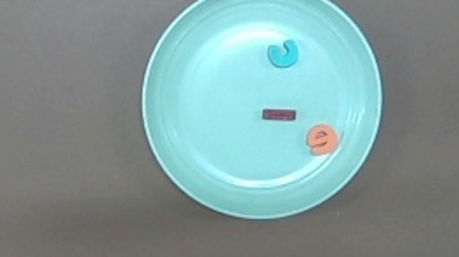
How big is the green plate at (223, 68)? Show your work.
Actual size ≈ 19.6 cm
Edges: (178, 184), (346, 16)
Size in pixels = √((346 − 178)² + (184 − 16)²) = 238 px
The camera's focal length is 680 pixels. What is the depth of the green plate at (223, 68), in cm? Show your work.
Depth = focal length × actual size / size in pixels = 680 × 19.6 / 238 = 56.0 cm
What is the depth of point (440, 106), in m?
0.58
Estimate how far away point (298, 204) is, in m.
0.57
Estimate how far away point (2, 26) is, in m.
0.58
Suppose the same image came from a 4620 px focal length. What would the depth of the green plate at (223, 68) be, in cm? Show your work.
Depth = focal length × actual size / size in pixels = 4620 × 19.6 / 238 = 380.5 cm
